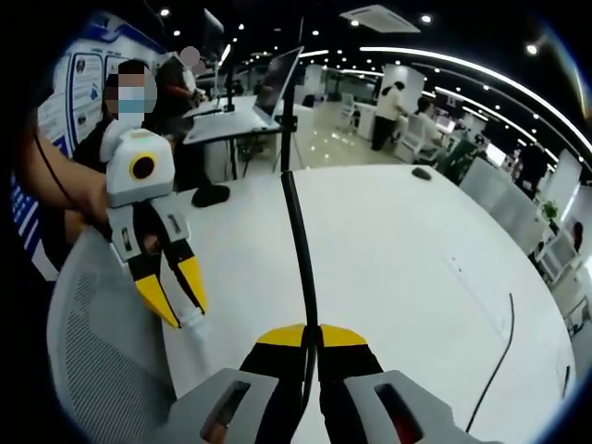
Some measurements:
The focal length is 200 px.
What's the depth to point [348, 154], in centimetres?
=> 299.9 centimetres
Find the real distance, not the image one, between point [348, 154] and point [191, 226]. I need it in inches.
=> 120.1 inches
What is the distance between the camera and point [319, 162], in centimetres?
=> 260.2 centimetres
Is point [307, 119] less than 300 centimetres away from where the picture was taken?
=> yes
